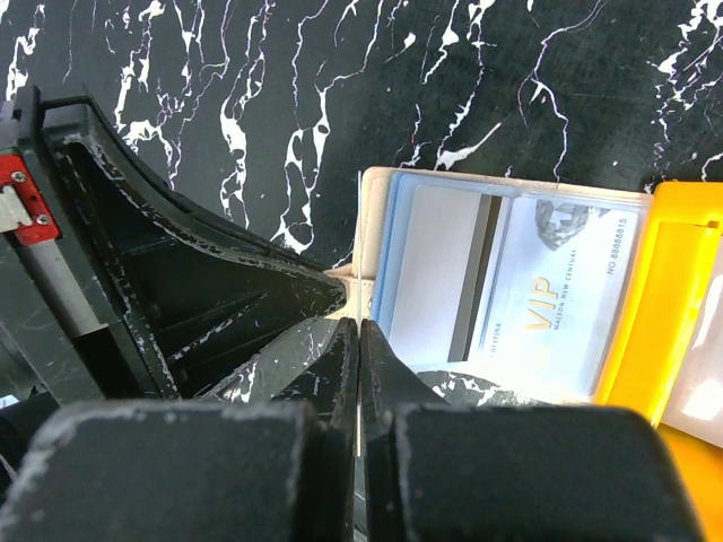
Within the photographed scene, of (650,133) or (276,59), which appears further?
(276,59)

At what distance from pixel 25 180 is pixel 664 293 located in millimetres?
201

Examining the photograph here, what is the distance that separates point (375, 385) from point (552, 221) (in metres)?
0.145

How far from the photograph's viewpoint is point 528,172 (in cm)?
21.5

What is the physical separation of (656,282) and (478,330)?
8.3 centimetres

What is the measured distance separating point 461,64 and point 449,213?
0.261 ft

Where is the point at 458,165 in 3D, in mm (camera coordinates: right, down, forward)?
(47, -57, 227)

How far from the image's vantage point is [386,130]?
0.239 meters

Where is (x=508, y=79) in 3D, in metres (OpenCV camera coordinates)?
(0.069, -0.095, 0.212)

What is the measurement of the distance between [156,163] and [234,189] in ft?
0.227

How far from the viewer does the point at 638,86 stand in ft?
0.630

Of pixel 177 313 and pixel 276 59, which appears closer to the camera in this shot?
pixel 177 313

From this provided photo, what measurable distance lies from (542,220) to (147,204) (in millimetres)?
163

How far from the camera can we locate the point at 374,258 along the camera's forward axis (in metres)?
0.197

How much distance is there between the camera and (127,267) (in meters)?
0.124

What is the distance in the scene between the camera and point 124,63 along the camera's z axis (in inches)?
11.98

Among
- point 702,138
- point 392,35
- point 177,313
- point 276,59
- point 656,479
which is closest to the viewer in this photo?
point 656,479

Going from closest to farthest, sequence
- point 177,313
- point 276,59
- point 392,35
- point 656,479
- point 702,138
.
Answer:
point 656,479, point 177,313, point 702,138, point 392,35, point 276,59

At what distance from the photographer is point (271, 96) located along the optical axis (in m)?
0.263

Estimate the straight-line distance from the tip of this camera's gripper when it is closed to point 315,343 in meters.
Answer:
0.132

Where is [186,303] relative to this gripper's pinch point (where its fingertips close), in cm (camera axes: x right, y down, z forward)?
(-5.9, -1.0, 0.0)

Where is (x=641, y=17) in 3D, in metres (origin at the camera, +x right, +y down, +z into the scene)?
(0.119, -0.111, 0.188)

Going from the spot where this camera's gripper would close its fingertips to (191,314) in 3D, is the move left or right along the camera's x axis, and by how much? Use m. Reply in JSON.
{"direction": "left", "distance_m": 0.058}

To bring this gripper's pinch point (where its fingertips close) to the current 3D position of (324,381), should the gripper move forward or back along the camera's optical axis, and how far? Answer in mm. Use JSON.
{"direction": "back", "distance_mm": 57}

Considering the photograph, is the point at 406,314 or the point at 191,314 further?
the point at 406,314

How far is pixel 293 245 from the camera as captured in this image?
0.896ft

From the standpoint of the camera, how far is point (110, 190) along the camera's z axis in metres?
0.113
